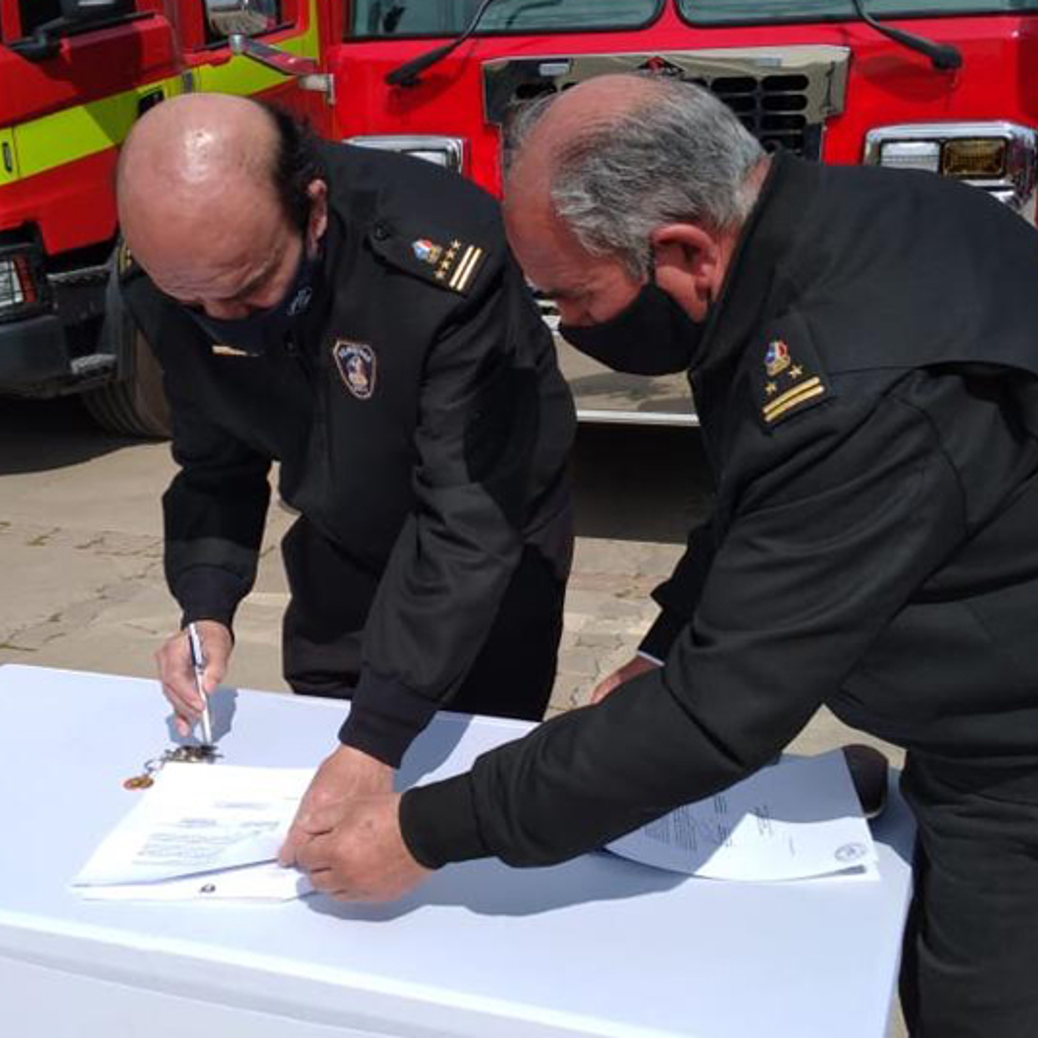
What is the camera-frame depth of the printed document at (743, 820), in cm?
155.2
